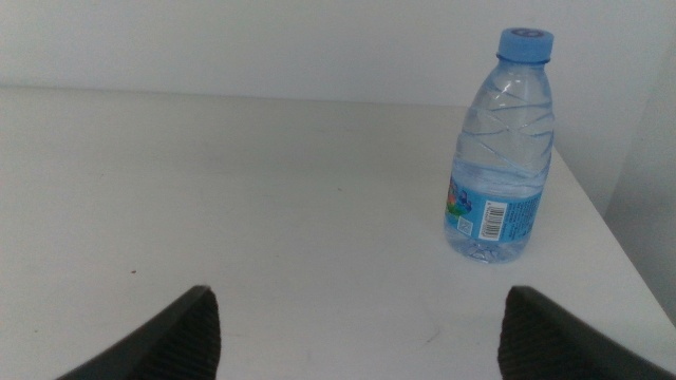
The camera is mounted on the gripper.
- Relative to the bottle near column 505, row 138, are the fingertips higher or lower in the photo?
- Lower.
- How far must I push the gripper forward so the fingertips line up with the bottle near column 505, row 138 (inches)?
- 8.2 inches.
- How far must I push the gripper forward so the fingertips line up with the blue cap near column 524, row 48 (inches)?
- 7.9 inches.
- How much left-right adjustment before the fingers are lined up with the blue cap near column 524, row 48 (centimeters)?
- Right: 10.5 centimeters.
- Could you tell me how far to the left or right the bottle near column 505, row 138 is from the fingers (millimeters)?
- Right: 103 millimeters.
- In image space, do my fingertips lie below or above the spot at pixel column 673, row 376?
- Above.
